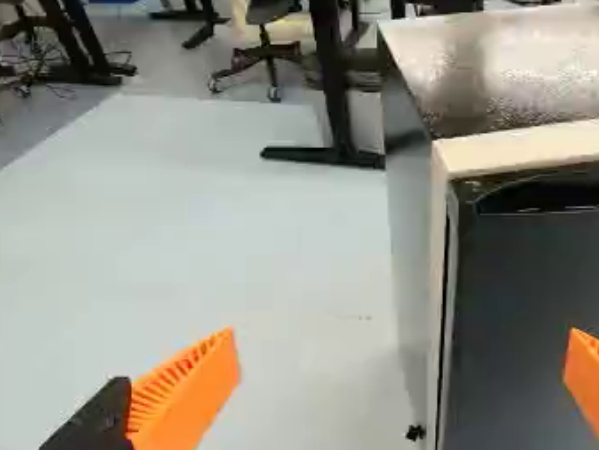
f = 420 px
whether point (100, 290) is farther from the viewer than the fridge located at (592, 61)
Answer: Yes
Estimate depth: the floor located at (271, 226). [m]
Answer: 1.54 m
How big is the depth gap between point (367, 283) and point (434, 192), in m?
Answer: 0.89 m
How far apart, point to point, are point (32, 27) and point (246, 184), in m?
Answer: 3.00 m
